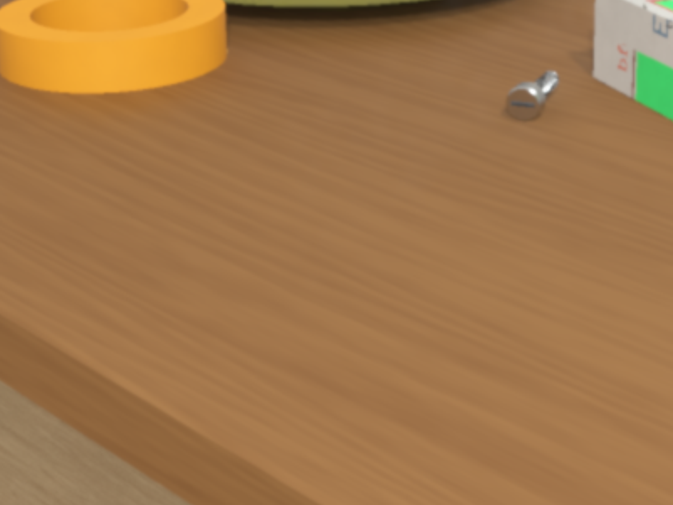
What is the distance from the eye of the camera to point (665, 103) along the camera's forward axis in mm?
765

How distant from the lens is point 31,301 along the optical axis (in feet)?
1.986

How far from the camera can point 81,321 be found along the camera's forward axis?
58.9 centimetres

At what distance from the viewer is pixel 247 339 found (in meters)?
0.574

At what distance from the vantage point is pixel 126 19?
2.967ft

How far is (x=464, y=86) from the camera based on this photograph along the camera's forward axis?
81.6 centimetres

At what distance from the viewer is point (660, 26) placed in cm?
75.8

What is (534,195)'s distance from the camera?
0.686 metres

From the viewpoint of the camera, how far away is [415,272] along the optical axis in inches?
24.44

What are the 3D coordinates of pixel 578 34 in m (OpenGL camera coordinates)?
(0.116, 0.105, -0.889)
